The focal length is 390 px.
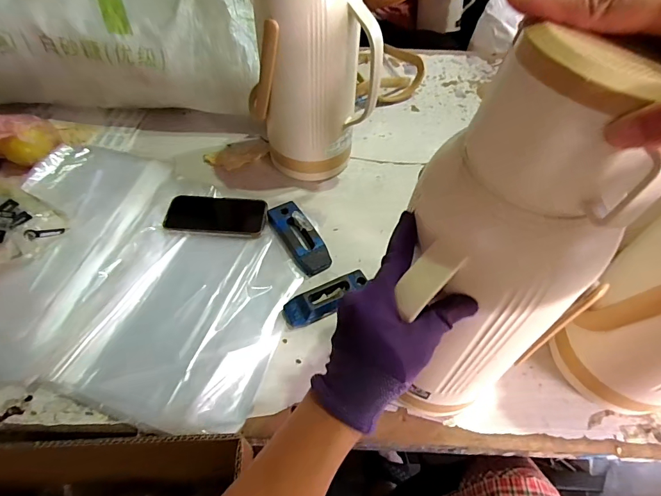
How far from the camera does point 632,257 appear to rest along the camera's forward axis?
1.337 ft

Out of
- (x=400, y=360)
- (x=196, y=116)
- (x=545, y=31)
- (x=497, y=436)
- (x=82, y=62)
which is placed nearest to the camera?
(x=545, y=31)

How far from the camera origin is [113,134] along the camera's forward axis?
2.589 feet

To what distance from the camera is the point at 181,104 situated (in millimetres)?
777

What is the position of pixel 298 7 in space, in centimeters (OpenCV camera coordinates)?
(-4.1, -30.9, 50.1)

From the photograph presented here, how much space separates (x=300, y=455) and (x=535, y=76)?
0.28 metres

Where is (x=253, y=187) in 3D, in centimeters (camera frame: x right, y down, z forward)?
(-14.2, -11.3, 72.7)

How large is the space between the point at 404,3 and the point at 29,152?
1215 millimetres

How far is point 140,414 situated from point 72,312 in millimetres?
183

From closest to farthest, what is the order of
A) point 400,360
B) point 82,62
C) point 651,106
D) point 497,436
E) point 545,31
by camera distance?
point 651,106 → point 545,31 → point 400,360 → point 497,436 → point 82,62

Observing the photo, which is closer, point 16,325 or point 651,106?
point 651,106

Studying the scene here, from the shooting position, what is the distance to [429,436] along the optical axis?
48.8 centimetres

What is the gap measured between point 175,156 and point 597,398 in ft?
2.63

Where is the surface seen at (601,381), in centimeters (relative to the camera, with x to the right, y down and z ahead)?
(33.2, 16.3, 47.2)

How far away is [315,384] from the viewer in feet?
0.99

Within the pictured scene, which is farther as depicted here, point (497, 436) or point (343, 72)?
point (343, 72)

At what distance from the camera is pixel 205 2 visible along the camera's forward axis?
701 mm

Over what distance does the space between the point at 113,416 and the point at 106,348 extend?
9.1 cm

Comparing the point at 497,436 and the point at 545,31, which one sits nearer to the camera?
the point at 545,31

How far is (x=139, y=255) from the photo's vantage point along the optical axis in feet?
1.98

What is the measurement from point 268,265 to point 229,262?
0.200ft

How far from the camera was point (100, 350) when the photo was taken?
0.52 meters

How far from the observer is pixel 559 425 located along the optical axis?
0.49m
